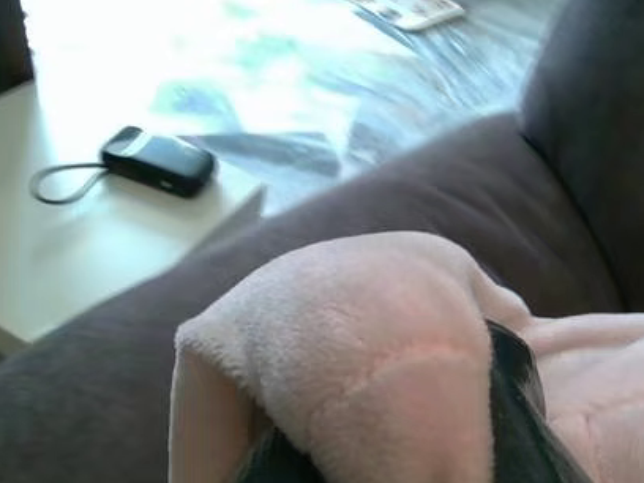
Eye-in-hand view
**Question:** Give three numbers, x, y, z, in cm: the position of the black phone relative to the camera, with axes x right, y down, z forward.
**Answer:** (-19.9, -16.6, 73.0)

